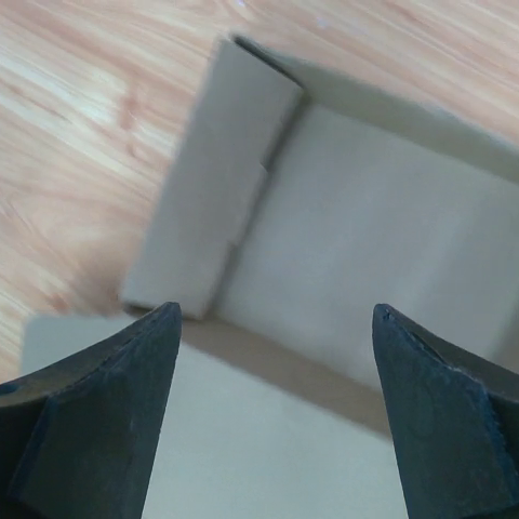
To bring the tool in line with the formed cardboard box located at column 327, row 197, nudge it right.
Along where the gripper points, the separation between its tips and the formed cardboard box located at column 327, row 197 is 15.5cm.
